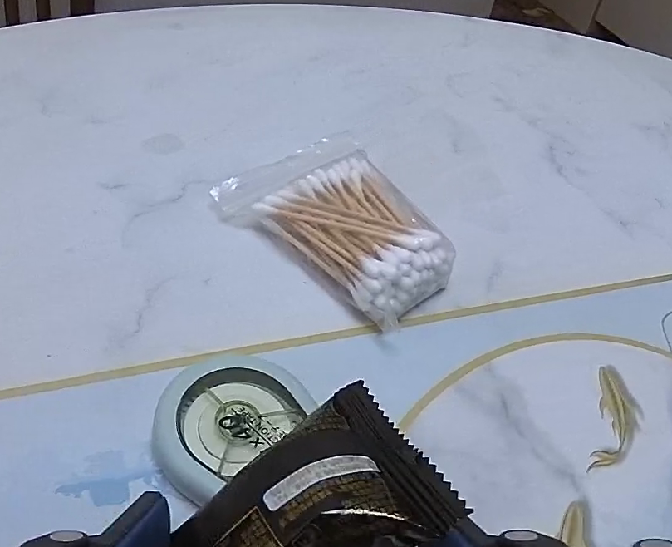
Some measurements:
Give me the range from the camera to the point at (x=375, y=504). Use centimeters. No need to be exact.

13 cm

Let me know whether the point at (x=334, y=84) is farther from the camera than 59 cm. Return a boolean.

False

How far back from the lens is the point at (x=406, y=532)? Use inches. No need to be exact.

5 in

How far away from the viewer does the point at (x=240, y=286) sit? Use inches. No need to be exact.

9 in

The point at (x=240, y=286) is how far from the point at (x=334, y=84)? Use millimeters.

174 mm

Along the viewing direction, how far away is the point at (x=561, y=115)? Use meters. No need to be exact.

0.40 m

